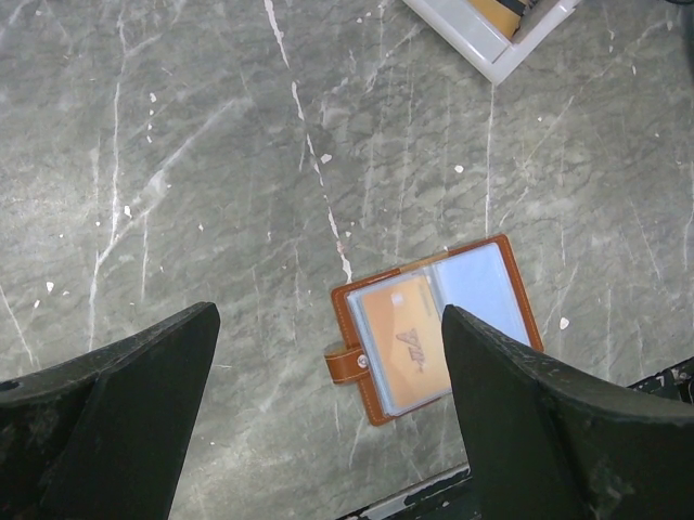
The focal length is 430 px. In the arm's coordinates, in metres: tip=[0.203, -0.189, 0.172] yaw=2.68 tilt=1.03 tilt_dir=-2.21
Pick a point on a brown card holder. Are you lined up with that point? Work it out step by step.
Brown card holder: at (348, 365)
Spot straight below the gripper: (288, 319)
Error right in the picture ≈ 0.042 m
Error up in the picture ≈ -0.032 m
Picture right, in the arm's axes = (cos(yaw), sin(yaw)) = (cos(2.68), sin(2.68)) = (-0.895, 0.445)
Picture up, in the arm's axes = (-sin(yaw), cos(yaw)) = (-0.445, -0.895)
Move = error right * picture right + error up * picture up = 0.042 * (-0.895, 0.445) + (-0.032) * (-0.445, -0.895) = (-0.023, 0.047) m
New position = tip + move = (0.203, -0.189) + (-0.023, 0.047) = (0.180, -0.142) m
Length of the move = sqrt((-0.023)^2 + 0.047^2) = 0.052 m
Lined up (within 0.02 m)? 0.052 >= 0.02, so no
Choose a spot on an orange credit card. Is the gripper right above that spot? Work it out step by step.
Orange credit card: at (401, 313)
Spot straight below the gripper: (288, 319)
Error right in the picture ≈ 0.082 m
Error up in the picture ≈ 0.005 m
Picture right, in the arm's axes = (cos(yaw), sin(yaw)) = (cos(2.68), sin(2.68)) = (-0.895, 0.445)
Picture up, in the arm's axes = (-sin(yaw), cos(yaw)) = (-0.445, -0.895)
Move = error right * picture right + error up * picture up = 0.082 * (-0.895, 0.445) + 0.005 * (-0.445, -0.895) = (-0.076, 0.032) m
New position = tip + move = (0.203, -0.189) + (-0.076, 0.032) = (0.127, -0.157) m
Length of the move = sqrt((-0.076)^2 + 0.032^2) = 0.082 m
Lined up (within 0.02 m)? 0.082 >= 0.02, so no
